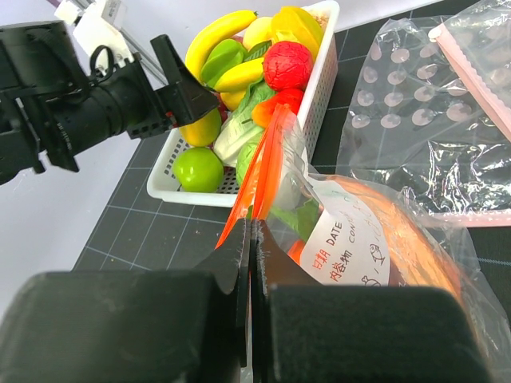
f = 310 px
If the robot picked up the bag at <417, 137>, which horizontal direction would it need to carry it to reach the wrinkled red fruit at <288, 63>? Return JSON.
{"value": "left"}

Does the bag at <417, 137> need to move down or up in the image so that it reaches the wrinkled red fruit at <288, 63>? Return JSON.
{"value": "up"}

